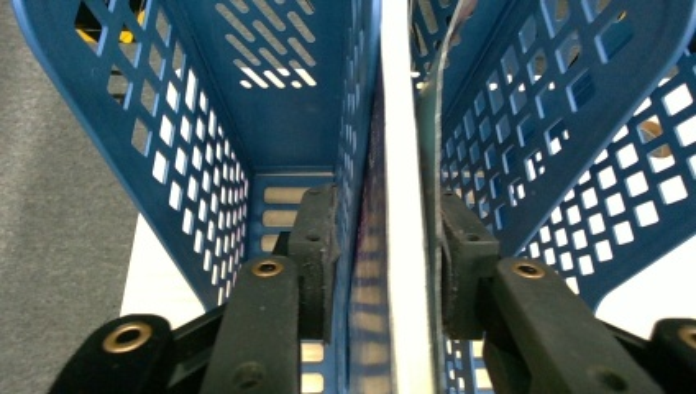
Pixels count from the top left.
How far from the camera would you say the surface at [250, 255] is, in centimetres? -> 32.9 cm
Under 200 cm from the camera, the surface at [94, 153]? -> yep
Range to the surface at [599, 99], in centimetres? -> 12.2 cm
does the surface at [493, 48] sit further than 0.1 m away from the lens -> yep
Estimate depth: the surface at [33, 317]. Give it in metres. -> 0.867 m
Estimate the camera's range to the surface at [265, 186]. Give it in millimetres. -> 352 mm
